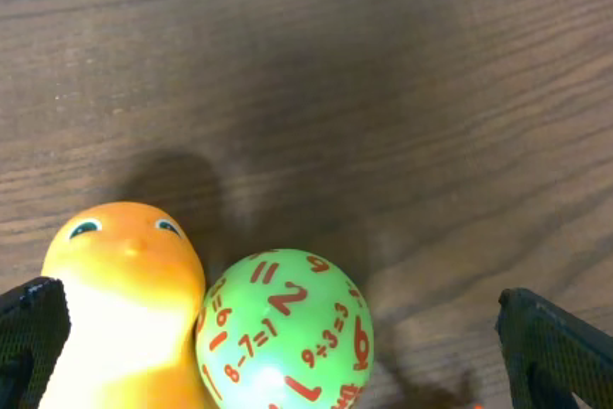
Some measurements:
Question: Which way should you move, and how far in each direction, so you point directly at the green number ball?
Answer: right by 0cm and down by 4cm

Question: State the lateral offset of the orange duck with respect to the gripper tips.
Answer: left by 5cm

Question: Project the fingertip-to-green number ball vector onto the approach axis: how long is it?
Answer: ~4cm

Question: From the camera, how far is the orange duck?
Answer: ~15cm

